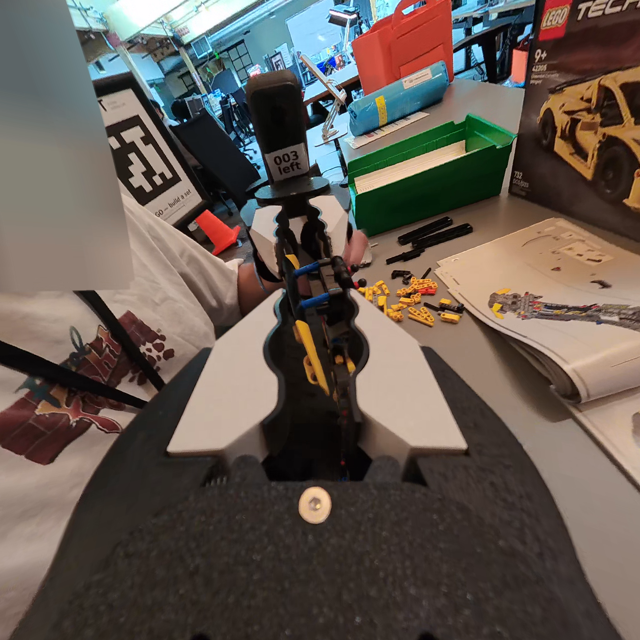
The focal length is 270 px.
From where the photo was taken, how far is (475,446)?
6.3cm

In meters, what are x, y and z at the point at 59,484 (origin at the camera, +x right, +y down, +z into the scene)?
(-0.199, 0.125, 0.205)

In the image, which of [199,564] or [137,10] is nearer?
[199,564]

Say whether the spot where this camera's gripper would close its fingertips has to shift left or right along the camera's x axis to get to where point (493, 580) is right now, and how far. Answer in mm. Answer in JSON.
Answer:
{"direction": "right", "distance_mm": 27}

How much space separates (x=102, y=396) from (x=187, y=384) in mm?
243

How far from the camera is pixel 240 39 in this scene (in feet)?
16.27

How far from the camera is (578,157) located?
14.83 inches

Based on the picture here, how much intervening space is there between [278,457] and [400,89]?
1305mm

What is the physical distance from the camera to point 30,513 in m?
0.19

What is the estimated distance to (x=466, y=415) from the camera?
0.231 feet

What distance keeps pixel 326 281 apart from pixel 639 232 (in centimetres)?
46.2

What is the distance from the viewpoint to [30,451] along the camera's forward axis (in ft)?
0.64

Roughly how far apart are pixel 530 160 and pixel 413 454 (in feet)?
1.93

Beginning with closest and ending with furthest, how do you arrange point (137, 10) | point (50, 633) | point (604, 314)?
point (50, 633) → point (604, 314) → point (137, 10)

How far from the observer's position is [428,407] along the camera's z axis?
0.238ft

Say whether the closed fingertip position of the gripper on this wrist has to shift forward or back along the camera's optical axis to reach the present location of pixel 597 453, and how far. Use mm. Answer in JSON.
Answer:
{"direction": "forward", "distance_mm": 80}

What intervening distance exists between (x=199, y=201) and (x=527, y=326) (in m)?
0.82

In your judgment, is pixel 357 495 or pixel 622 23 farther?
pixel 622 23

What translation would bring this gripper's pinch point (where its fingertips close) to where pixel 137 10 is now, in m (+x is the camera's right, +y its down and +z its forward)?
(-3.083, -5.215, 4.386)

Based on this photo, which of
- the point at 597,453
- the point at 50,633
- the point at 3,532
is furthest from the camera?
the point at 597,453

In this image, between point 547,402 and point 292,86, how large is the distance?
0.37m

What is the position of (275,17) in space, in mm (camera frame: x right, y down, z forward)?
(-796, -5408, 4800)

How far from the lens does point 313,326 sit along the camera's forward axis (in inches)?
5.81

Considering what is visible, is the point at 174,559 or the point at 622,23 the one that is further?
the point at 622,23

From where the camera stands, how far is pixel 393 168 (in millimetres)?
661

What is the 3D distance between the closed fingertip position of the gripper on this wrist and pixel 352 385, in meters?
0.08

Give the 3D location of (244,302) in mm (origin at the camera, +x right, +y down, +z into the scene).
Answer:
(-143, -34, 506)
